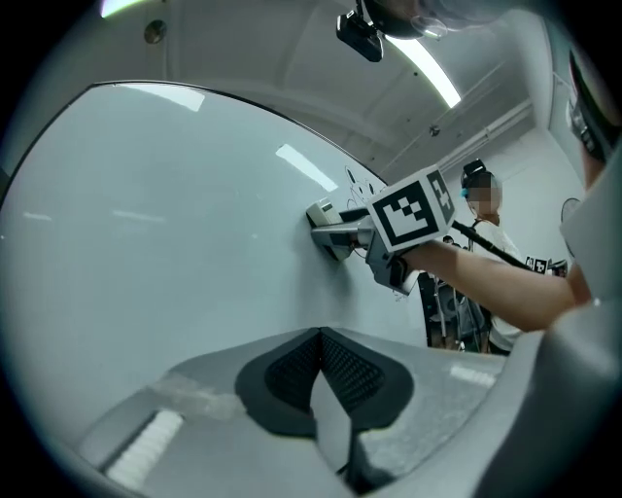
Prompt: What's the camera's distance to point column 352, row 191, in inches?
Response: around 16.1 in

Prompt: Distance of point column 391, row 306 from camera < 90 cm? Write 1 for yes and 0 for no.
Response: 1

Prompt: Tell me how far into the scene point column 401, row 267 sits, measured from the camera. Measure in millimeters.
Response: around 190 mm

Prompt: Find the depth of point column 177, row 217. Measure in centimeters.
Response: around 13.3 cm

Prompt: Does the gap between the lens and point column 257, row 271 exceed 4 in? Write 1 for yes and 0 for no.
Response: 1

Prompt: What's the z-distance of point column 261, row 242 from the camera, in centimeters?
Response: around 19.4 cm

